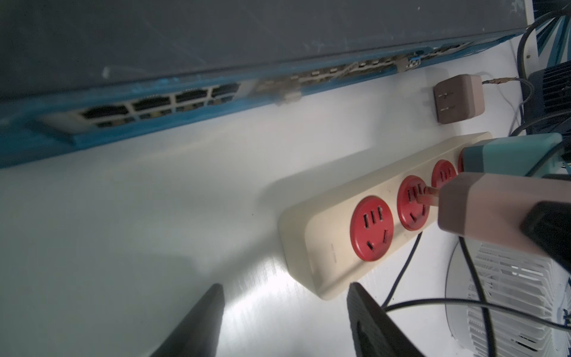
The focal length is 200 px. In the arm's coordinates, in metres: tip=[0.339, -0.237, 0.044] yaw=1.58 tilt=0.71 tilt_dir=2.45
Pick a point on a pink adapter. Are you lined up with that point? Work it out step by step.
Pink adapter: at (482, 206)
Where the gripper would land if lowered vertically: (262, 270)
Error right in the picture ≈ 0.086 m
Error up in the picture ≈ 0.037 m
Picture right, in the arm's axes = (cos(yaw), sin(yaw)) = (cos(1.58), sin(1.58)) = (-0.009, 1.000)
Picture up, in the arm's axes = (-sin(yaw), cos(yaw)) = (-1.000, -0.009)
Move = error right × picture right + error up × picture up = 0.086 × (-0.009, 1.000) + 0.037 × (-1.000, -0.009) = (-0.038, 0.086) m
Goal = tip + move = (0.339, -0.237) + (-0.038, 0.086) = (0.301, -0.151) m
Distance to move = √((-0.038)² + 0.086²) = 0.094 m
Lined up (within 0.02 m)? 0.094 ≥ 0.02, so no
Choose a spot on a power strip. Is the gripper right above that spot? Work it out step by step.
Power strip: at (324, 244)
Where the gripper would land if lowered vertically: (262, 270)
Error right in the picture ≈ 0.023 m
Error up in the picture ≈ 0.018 m
Picture right, in the arm's axes = (cos(yaw), sin(yaw)) = (cos(1.58), sin(1.58)) = (-0.009, 1.000)
Picture up, in the arm's axes = (-sin(yaw), cos(yaw)) = (-1.000, -0.009)
Move = error right × picture right + error up × picture up = 0.023 × (-0.009, 1.000) + 0.018 × (-1.000, -0.009) = (-0.018, 0.023) m
Goal = tip + move = (0.339, -0.237) + (-0.018, 0.023) = (0.321, -0.214) m
Distance to move = √((-0.018)² + 0.023²) = 0.029 m
Lined up (within 0.02 m)? 0.029 ≥ 0.02, so no
